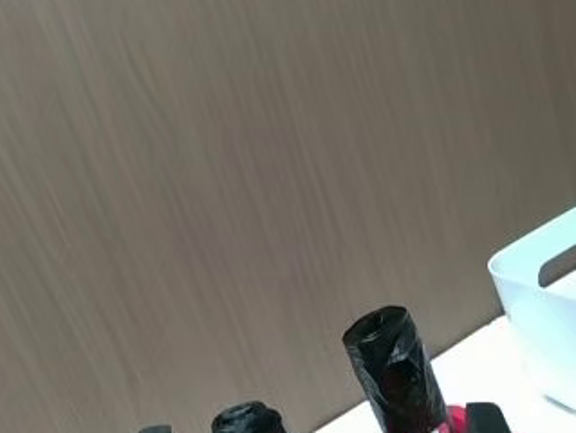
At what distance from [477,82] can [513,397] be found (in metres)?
0.279

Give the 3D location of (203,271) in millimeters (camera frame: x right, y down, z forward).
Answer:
(-66, 43, 556)

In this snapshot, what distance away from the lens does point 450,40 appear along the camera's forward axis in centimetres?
62.8

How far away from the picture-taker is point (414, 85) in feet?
2.030

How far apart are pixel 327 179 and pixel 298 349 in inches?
5.72

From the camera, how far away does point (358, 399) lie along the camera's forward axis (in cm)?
63.9

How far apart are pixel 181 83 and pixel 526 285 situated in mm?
290

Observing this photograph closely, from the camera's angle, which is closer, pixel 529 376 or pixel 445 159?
pixel 529 376

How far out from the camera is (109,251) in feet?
1.710

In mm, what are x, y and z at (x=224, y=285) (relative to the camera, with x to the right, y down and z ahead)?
(-50, 55, 566)

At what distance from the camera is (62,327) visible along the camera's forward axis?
51.3 centimetres

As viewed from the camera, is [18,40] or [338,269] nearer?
[18,40]

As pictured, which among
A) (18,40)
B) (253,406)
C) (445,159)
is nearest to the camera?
(253,406)

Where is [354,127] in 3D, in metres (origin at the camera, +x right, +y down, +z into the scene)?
(0.056, -0.075, 0.598)

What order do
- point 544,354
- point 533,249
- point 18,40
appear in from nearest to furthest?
point 18,40 → point 544,354 → point 533,249

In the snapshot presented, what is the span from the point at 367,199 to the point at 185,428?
0.792 feet

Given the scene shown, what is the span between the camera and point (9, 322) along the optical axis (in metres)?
0.496

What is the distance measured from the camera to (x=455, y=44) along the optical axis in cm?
63.1

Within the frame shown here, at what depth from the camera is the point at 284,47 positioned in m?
0.560

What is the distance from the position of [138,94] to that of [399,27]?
23.4 centimetres

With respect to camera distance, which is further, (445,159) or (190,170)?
(445,159)

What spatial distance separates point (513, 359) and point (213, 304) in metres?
0.271

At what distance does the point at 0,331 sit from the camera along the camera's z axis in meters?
0.494
